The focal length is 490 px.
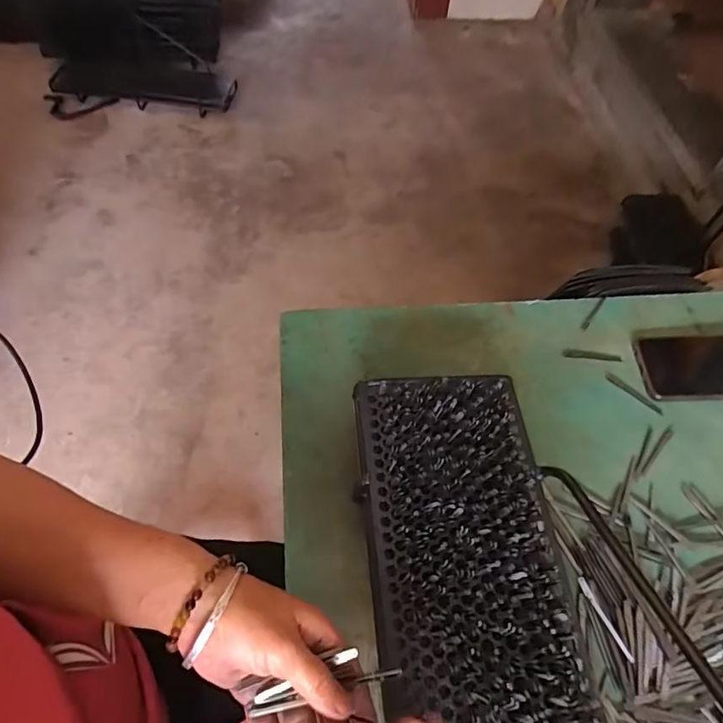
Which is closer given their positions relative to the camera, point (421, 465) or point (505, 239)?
point (421, 465)

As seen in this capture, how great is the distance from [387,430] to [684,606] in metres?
0.301

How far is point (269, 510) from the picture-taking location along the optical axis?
1.031 metres

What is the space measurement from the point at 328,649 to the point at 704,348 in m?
1.322

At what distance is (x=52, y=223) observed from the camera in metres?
1.424

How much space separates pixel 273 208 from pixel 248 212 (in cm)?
8.0

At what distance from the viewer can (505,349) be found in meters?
0.551

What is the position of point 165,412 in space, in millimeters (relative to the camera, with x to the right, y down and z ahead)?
(-467, 121, 1153)

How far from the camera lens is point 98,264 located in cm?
136.6

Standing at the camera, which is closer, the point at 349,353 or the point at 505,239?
the point at 349,353

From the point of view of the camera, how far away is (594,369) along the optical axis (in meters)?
0.546

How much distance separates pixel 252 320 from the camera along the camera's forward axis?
1308 mm

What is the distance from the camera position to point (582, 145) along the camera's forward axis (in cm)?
163.8

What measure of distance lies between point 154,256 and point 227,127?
0.591 metres

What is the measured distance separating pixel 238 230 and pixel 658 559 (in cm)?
126.2

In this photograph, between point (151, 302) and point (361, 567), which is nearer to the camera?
point (361, 567)

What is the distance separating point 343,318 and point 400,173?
3.858ft

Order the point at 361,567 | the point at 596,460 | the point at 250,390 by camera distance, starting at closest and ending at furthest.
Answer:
the point at 361,567 < the point at 596,460 < the point at 250,390

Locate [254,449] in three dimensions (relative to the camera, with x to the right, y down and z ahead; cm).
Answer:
(-23.7, 19.3, 107.5)

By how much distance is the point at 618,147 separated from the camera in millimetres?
1594

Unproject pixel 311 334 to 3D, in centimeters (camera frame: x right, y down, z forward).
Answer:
(-5.5, -3.0, 53.6)

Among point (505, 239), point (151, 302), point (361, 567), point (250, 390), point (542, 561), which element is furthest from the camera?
point (505, 239)

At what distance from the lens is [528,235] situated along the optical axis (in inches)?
59.31
